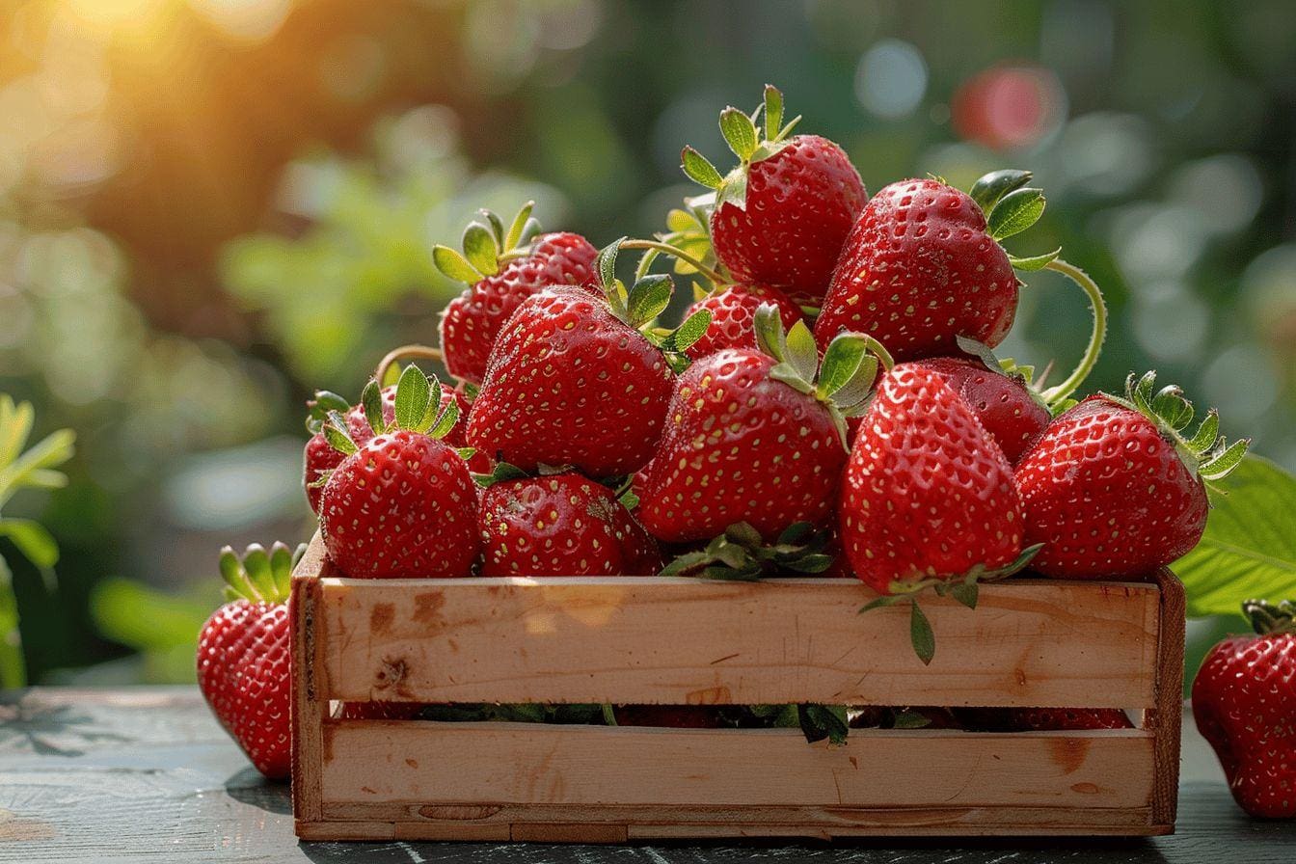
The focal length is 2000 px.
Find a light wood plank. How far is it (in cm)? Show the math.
Location: (735, 641)
Edges: (327, 641), (1156, 648)
Apparent size = sqrt((1156 - 327)^2 + (648 - 641)^2) = 829 px
Real size ≈ 16.8 cm
Distance = focal length * real size / apparent size = 2000 * 16.8 / 829 = 40.5 cm
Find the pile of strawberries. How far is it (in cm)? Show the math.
Location: (762, 406)
Edges: (311, 406), (1244, 445)
Apparent size = sqrt((1244 - 311)^2 + (445 - 406)^2) = 934 px
Real size ≈ 19.5 cm
Distance = focal length * real size / apparent size = 2000 * 19.5 / 934 = 41.8 cm
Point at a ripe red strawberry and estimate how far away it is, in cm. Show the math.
Location: (932, 264)
Edges: (816, 337), (1040, 197)
Apparent size = sqrt((1040 - 816)^2 + (337 - 197)^2) = 264 px
Real size ≈ 5.7 cm
Distance = focal length * real size / apparent size = 2000 * 5.7 / 264 = 43.2 cm
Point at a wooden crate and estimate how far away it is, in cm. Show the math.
Location: (727, 667)
Edges: (293, 706), (1174, 713)
Apparent size = sqrt((1174 - 293)^2 + (713 - 706)^2) = 881 px
Real size ≈ 17.9 cm
Distance = focal length * real size / apparent size = 2000 * 17.9 / 881 = 40.6 cm
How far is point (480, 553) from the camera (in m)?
0.422
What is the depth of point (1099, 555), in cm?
40.6
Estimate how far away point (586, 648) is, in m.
0.405
